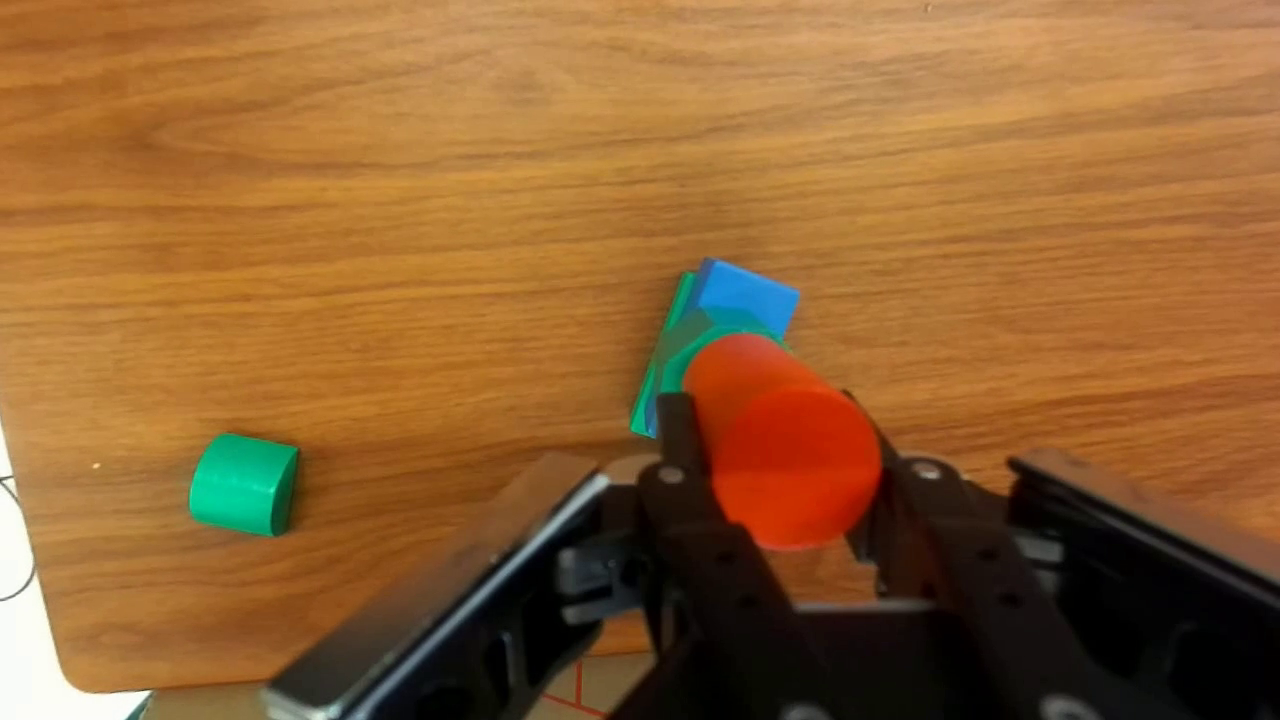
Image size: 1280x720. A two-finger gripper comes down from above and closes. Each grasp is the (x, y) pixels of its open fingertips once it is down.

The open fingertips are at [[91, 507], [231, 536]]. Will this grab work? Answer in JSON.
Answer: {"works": false, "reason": "slips"}

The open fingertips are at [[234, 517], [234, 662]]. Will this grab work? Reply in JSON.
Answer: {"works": false, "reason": "finger_hits_object"}

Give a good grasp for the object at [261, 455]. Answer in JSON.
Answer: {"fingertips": [[183, 463], [322, 497]]}

